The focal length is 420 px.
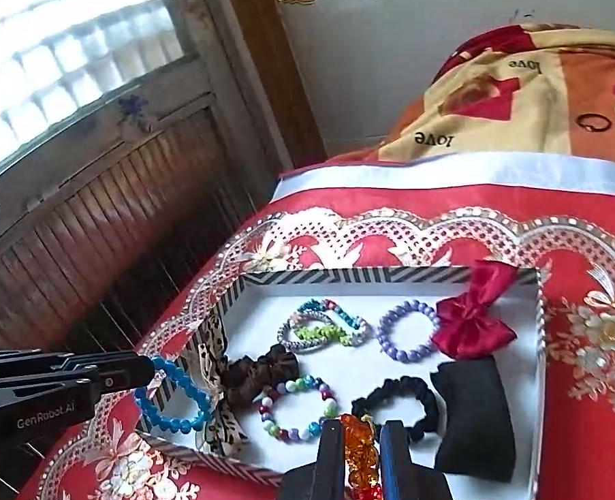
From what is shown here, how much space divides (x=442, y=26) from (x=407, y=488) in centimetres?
79.2

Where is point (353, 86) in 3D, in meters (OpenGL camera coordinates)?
(0.089, 0.355, -0.853)

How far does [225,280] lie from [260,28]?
56.4cm

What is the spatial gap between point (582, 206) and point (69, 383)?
47.2cm

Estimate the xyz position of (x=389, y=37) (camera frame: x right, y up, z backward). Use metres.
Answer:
(0.146, 0.424, -0.741)

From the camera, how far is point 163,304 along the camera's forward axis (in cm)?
70.0

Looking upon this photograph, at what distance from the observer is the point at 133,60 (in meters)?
0.63

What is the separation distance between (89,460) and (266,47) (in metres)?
0.80

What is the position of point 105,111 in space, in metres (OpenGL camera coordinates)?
(-0.318, 0.230, -0.588)

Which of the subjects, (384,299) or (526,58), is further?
(526,58)

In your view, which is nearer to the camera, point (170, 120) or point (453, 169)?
point (453, 169)

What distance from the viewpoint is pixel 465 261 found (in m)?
0.41

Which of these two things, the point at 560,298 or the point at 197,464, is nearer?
the point at 197,464

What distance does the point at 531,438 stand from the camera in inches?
9.31

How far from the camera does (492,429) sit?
0.744 feet

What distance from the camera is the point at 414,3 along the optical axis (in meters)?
0.67

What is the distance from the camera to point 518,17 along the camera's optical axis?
23.13 inches

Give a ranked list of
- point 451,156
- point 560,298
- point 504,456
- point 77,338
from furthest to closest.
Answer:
point 77,338 > point 451,156 > point 560,298 > point 504,456

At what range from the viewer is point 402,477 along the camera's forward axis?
8.3cm

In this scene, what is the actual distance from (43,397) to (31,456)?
488 mm

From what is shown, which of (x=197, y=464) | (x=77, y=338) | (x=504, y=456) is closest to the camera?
(x=504, y=456)

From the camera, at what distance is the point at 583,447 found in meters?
0.22

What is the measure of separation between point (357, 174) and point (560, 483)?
0.46 metres
